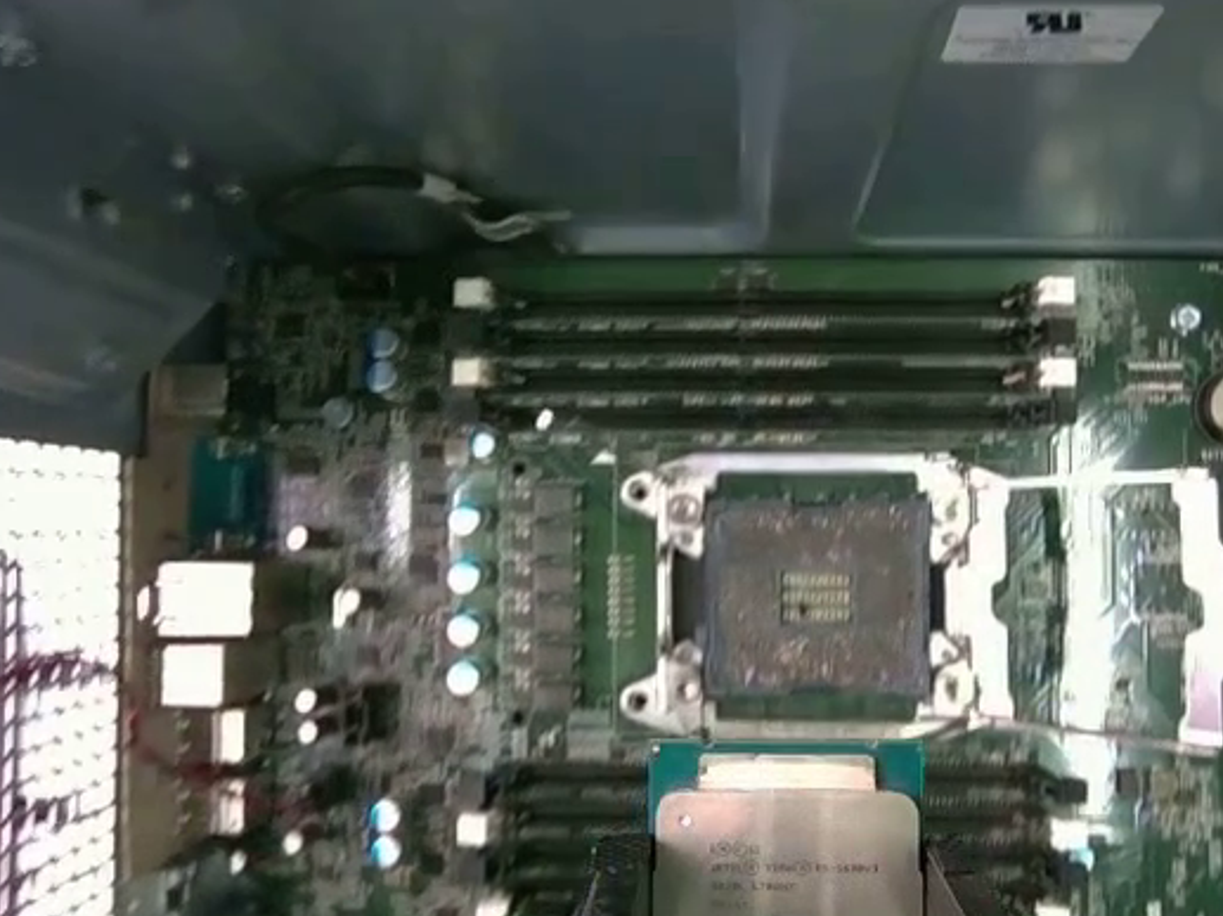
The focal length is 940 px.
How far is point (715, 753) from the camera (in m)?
0.15
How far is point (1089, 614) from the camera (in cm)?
24.9
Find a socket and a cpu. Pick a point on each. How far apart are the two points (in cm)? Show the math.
Socket: pixel (812, 595), depth: about 24.7 cm
Cpu: pixel (784, 900), depth: about 14.9 cm
Offset across the image: about 4.1 cm
Depth offset = 24.7 - 14.9 = 9.8 cm
Straight-line distance = sqrt(offset across the image^2 + depth offset^2) = sqrt(4.1^2 + 9.8^2) = 10.6 cm
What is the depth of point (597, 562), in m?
0.25
